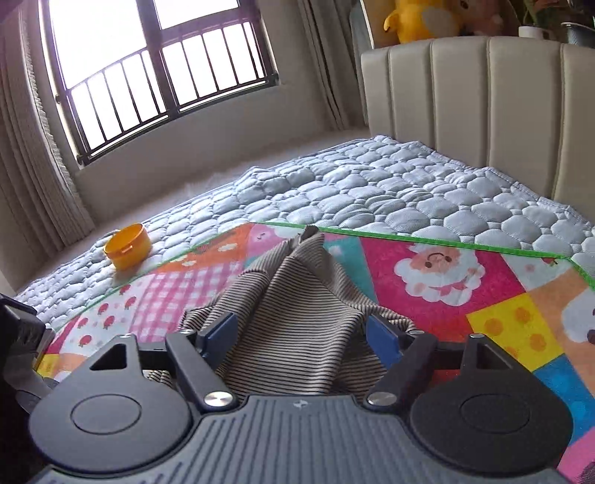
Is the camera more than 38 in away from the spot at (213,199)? No
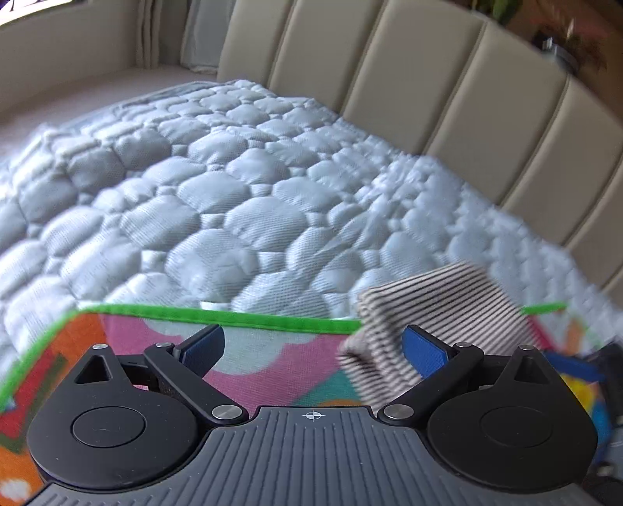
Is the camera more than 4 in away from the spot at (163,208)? Yes
